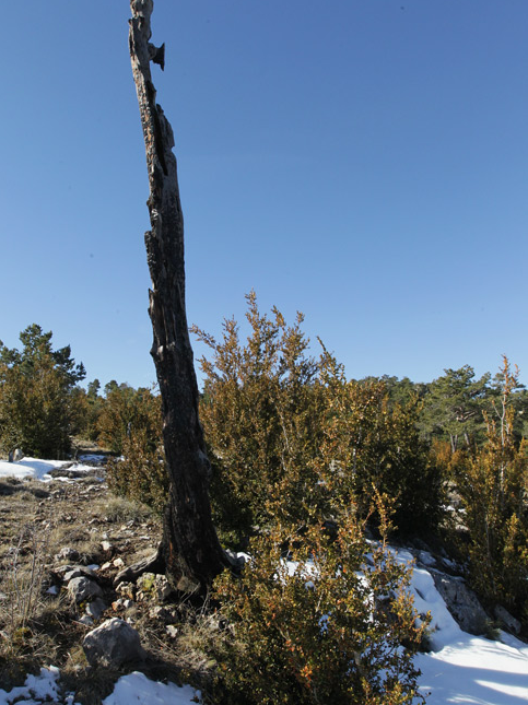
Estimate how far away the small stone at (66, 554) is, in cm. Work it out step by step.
Endpoints: (55, 554), (79, 556)
Real size: about 27.0 cm
Size in the image = sqrt((79 - 55)^2 + (556 - 554)^2) = 24 px
Focal length: about 420 px
Depth = focal length * real size / size in the image = 420 * 27.0 / 24 = 472.5 cm
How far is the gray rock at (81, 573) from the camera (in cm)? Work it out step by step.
Endpoints: (63, 577), (96, 574)
Real size: about 33.5 cm
Size in the image = sqrt((96 - 63)^2 + (577 - 574)^2) = 33 px
Depth = focal length * real size / size in the image = 420 * 33.5 / 33 = 426.4 cm
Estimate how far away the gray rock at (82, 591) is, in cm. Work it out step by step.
Endpoints: (67, 590), (101, 590)
Real size: about 31.9 cm
Size in the image = 101 - 67 = 34 px
Depth = focal length * real size / size in the image = 420 * 31.9 / 34 = 394.1 cm
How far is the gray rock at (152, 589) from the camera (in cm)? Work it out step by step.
Endpoints: (136, 588), (172, 588)
Real size: about 34.8 cm
Size in the image = 172 - 136 = 36 px
Depth = focal length * real size / size in the image = 420 * 34.8 / 36 = 406.0 cm
